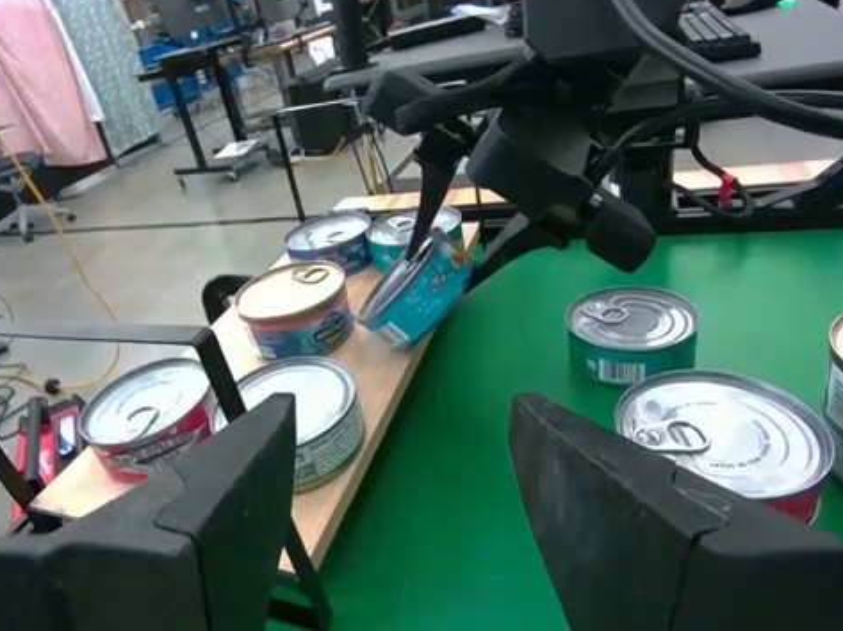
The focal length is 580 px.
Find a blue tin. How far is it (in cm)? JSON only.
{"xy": [412, 298], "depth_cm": 36.4}
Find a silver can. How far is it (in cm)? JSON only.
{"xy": [314, 378], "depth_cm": 34.6}
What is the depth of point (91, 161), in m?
5.19
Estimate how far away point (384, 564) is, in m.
0.32
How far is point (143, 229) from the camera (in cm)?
383.4
